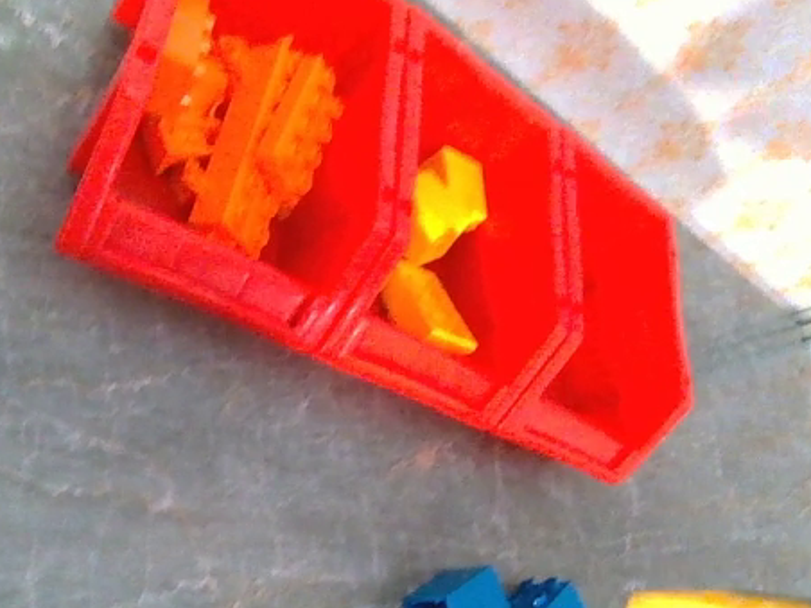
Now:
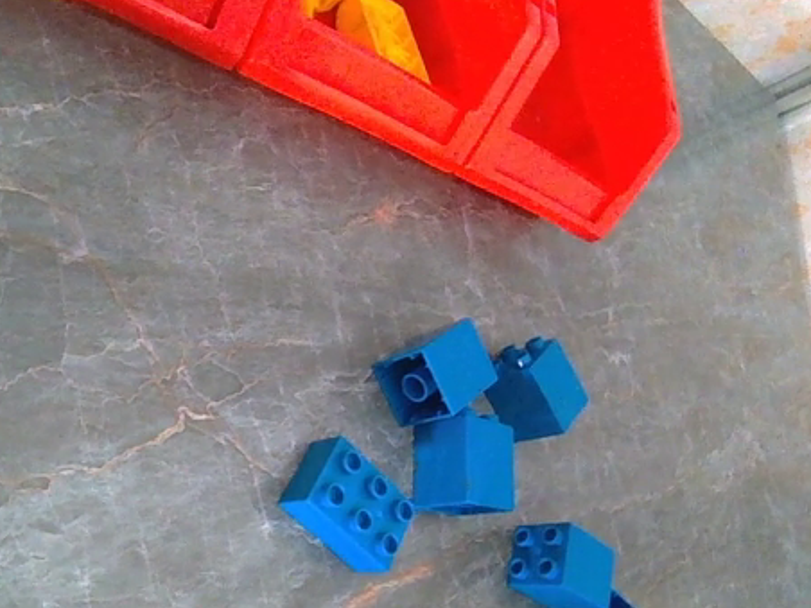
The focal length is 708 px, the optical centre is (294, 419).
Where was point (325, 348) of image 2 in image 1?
[361, 584]
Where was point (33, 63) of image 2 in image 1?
[147, 345]
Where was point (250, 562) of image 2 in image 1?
out of view
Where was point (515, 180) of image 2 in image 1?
[542, 436]
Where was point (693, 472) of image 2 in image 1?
out of view
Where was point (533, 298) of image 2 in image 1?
[555, 530]
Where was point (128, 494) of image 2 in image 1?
out of view
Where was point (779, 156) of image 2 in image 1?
[802, 381]
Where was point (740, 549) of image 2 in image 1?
out of view
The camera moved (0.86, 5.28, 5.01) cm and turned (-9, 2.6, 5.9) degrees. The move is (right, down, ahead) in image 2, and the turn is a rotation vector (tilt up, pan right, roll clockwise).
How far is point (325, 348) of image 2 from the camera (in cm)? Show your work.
In image 1: (361, 584)
Lens distortion: small
Corrected for the turn = (361, 584) rotated by (9, -2.6, -5.9) degrees = (338, 464)
Shift in y = 464 - 348 = 116 px
Pixels from centre = 464 - 419 = 45 px
Depth = (focal length * move down - pixels from centre * move ahead) / shift = (708 * 5.28 - 45 * 5.01) / 116 = (3738.24 - 225.45) / 116 = 3512.79 / 116 = 30.3 cm
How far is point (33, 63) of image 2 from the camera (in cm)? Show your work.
In image 1: (147, 345)
Lens distortion: small
Corrected for the turn = (147, 345) rotated by (9, -2.6, -5.9) degrees = (96, 247)
Shift in y = 247 - 63 = 184 px
Pixels from centre = 247 - 419 = -172 px
Depth = (focal length * move down - pixels from centre * move ahead) / shift = (708 * 5.28 - (-172) * 5.01) / 184 = (3738.24 - (-861.72)) / 184 = 4599.96 / 184 = 25.0 cm
